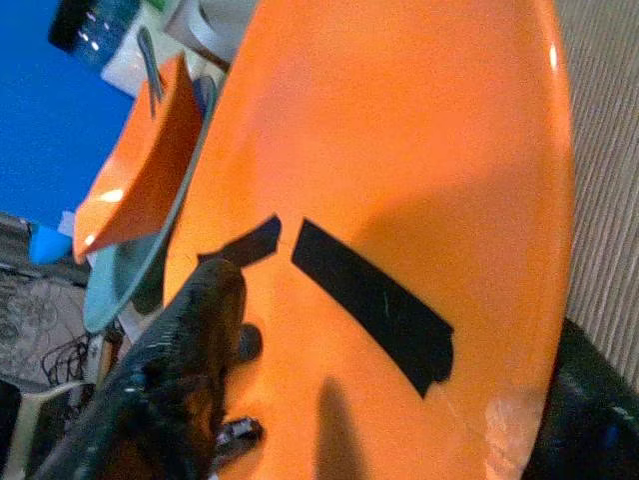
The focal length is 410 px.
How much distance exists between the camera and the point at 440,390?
83mm

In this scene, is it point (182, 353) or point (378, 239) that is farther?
point (378, 239)

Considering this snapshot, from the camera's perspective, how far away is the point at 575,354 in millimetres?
61

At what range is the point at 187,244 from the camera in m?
0.238

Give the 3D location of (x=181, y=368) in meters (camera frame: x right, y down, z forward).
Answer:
(-0.022, 0.022, 0.065)

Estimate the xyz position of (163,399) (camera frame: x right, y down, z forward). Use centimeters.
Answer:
(-2.4, 2.5, 6.1)

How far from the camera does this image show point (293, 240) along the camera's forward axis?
0.532 ft

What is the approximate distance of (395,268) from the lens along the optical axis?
11.1cm

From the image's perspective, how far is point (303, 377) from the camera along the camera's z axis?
0.135 meters

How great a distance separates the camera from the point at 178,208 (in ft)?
0.827

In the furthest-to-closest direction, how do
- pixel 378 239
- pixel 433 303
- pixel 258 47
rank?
1. pixel 258 47
2. pixel 378 239
3. pixel 433 303

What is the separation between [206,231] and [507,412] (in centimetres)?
19.3

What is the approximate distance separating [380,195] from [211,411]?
0.264 ft

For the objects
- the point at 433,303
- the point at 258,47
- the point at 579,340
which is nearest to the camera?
the point at 579,340

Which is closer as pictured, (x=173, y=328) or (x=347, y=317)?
(x=173, y=328)

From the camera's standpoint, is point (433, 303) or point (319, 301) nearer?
point (433, 303)

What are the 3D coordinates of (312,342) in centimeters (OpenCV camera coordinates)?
(-0.2, 3.7, 13.9)

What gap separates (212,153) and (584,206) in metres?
0.192

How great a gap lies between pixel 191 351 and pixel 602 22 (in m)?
0.143

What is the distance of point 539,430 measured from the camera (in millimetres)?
61

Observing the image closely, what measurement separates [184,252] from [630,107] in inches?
8.44

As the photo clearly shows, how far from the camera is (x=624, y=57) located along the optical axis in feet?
0.360

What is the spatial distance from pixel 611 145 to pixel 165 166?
0.242 metres
